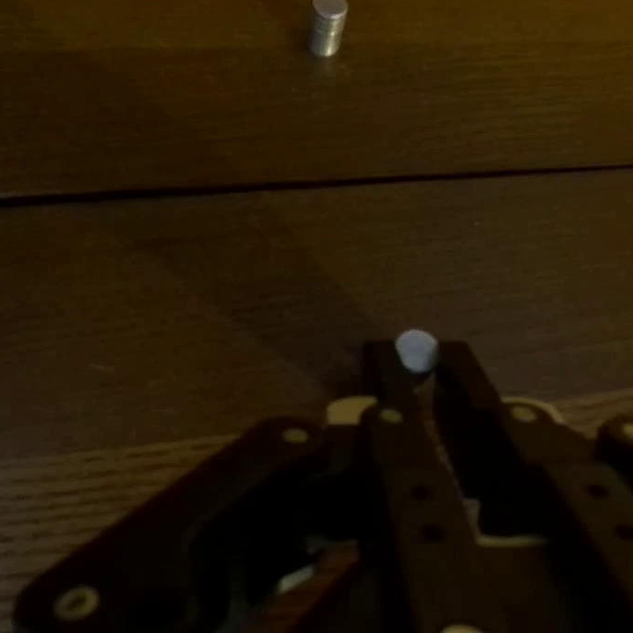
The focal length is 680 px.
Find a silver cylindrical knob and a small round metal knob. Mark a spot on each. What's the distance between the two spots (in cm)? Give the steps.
Silver cylindrical knob: pixel (329, 27), depth ≈ 21.6 cm
Small round metal knob: pixel (417, 347), depth ≈ 16.7 cm
Offset in the image plane ≈ 10.1 cm
Depth offset = 21.6 − 16.7 = 4.9 cm
Total distance = √(offset in the image plane² + depth offset²) = √(10.1² + 4.9²) = 11.2 cm
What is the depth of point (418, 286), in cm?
18.9
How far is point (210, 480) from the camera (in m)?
0.11
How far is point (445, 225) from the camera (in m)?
0.20
